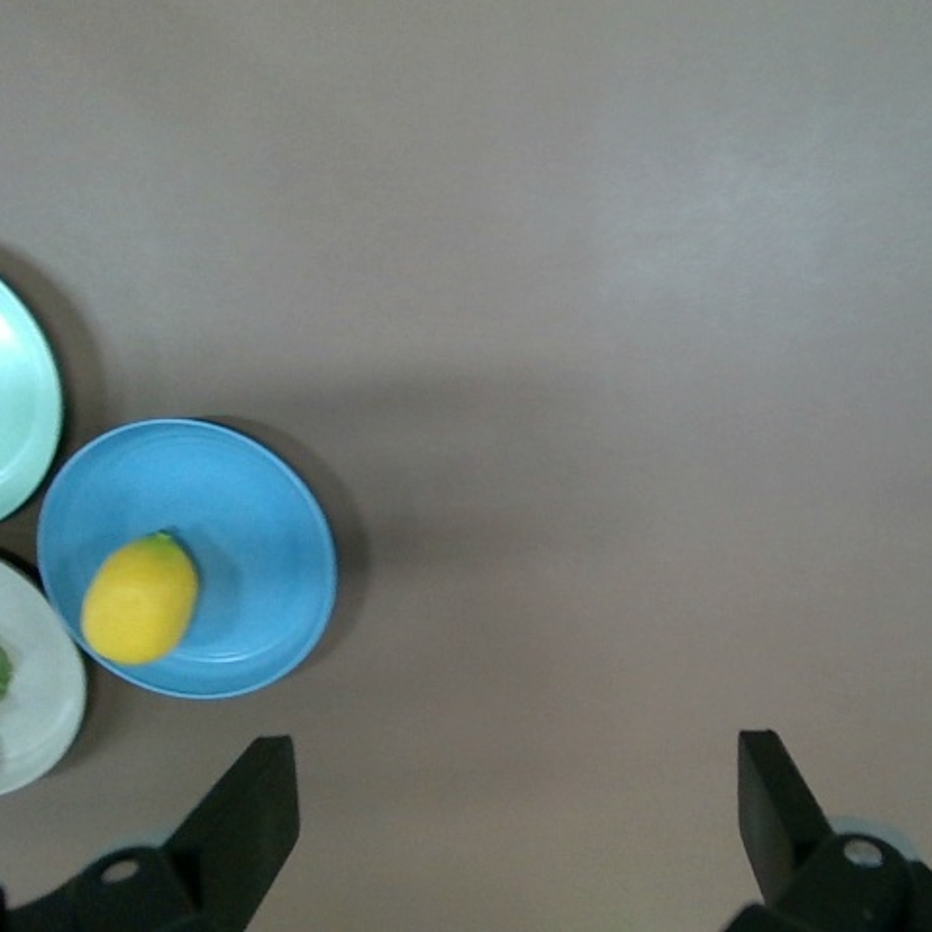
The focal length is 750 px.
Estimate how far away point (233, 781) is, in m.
0.128
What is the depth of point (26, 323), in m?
0.472
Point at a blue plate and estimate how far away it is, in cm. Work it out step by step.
Location: (197, 480)
Edges: (39, 559), (334, 559)
Apparent size = 334 - 39 = 295 px
Real size: about 19.4 cm
Depth = focal length * real size / apparent size = 750 * 19.4 / 295 = 49.3 cm
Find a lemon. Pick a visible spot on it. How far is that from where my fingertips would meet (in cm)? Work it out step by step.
Where the fingertips would meet: at (520, 742), depth: about 16.4 cm
Lemon: at (140, 600), depth: about 45.4 cm
Ahead = object depth - fingertip depth = 45.4 - 16.4 = 29.0 cm
Right of the fingertips: about -25.0 cm
Down from the fingertips: about 2.0 cm
Total distance = sqrt(ahead^2 + right^2 + down^2) = sqrt(29.0^2 + (-25.0)^2 + 2.0^2) = 38.3 cm
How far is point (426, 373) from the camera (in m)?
0.485
